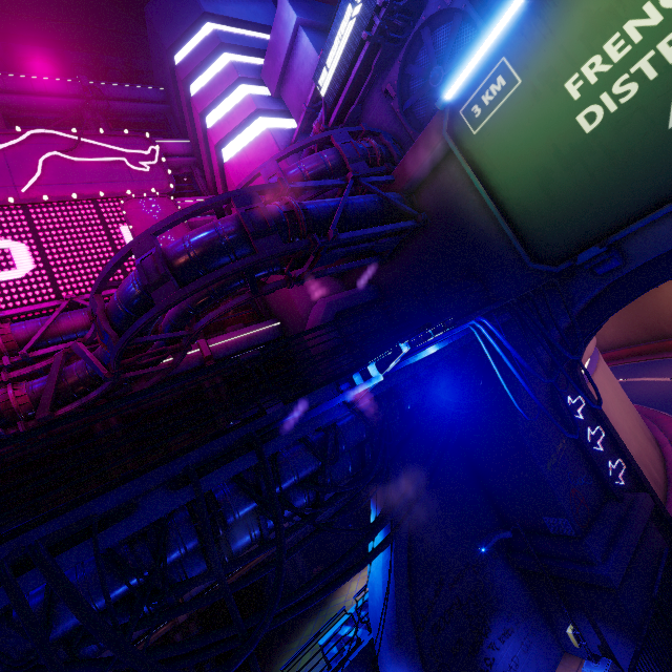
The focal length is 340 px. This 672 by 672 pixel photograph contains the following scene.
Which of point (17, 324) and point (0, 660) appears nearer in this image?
point (0, 660)

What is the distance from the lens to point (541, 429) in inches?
489

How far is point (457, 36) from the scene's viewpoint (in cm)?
1181

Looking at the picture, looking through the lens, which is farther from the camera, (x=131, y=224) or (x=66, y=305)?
(x=131, y=224)

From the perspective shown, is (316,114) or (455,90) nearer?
(455,90)

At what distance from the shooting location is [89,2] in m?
40.7

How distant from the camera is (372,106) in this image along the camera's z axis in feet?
52.6

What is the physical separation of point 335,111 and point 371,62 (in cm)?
233

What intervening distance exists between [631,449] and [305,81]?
955 inches

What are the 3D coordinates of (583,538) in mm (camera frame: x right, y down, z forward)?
(8348, 6824, 11344)

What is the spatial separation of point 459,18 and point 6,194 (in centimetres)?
2060

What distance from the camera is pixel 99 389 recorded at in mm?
12023

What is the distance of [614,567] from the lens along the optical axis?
10430 millimetres

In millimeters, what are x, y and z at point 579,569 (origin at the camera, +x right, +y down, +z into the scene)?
(7913, 7605, 10938)

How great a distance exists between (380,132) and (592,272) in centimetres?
955

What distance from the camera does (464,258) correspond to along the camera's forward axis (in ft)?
37.6

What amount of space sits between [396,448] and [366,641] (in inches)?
253

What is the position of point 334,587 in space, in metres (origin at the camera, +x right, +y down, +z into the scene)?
(-0.03, 5.42, 7.24)

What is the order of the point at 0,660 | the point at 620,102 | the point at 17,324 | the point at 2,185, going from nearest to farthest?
the point at 0,660 → the point at 620,102 → the point at 17,324 → the point at 2,185

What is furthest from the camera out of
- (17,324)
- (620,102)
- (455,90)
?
(17,324)

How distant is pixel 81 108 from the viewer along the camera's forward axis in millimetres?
18953

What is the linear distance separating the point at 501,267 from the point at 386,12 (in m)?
10.1

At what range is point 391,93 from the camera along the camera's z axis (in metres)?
14.0
